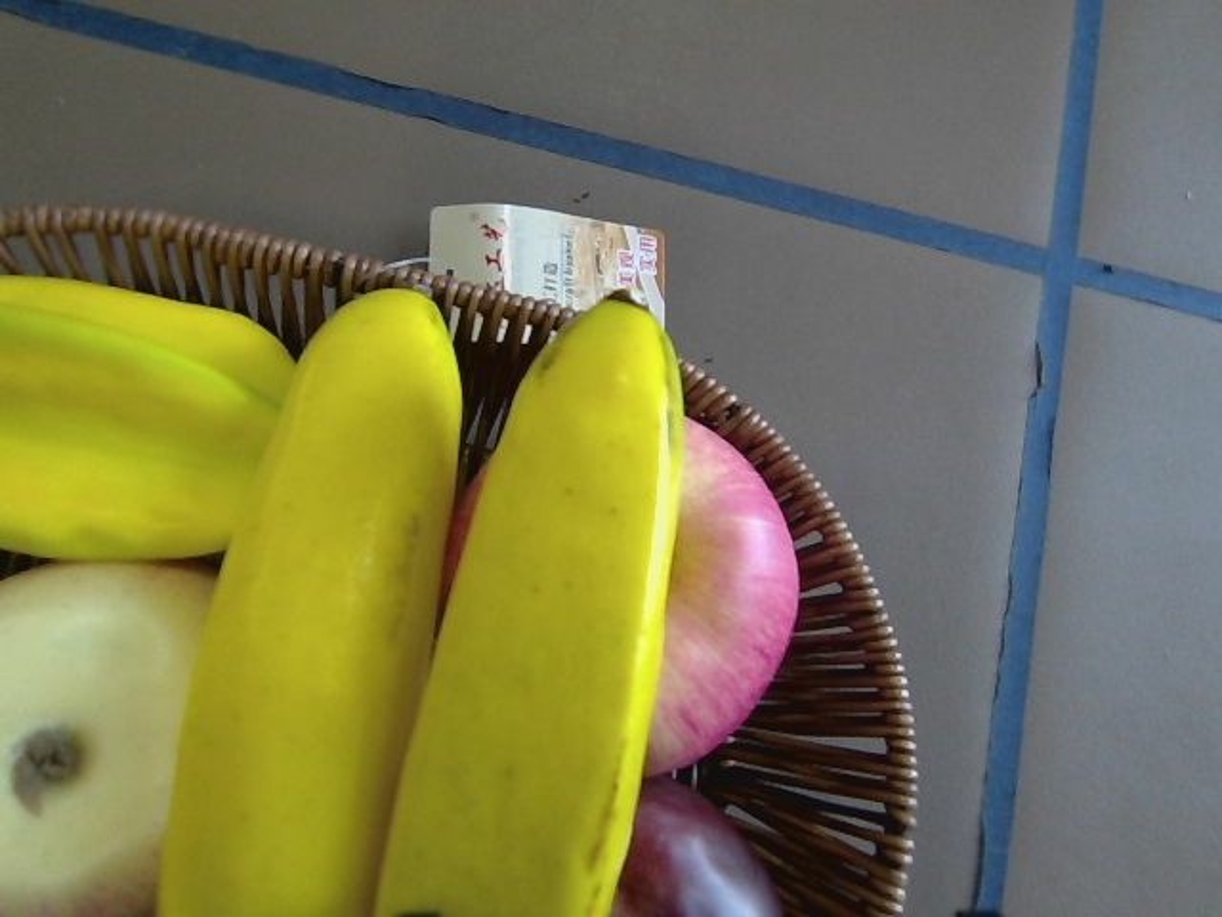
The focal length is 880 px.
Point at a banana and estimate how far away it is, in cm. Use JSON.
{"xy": [520, 782], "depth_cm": 11.9}
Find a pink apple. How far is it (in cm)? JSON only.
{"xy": [732, 606], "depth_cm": 17.3}
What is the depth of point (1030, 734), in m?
0.266
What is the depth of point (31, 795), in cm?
16.1
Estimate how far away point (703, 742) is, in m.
0.177
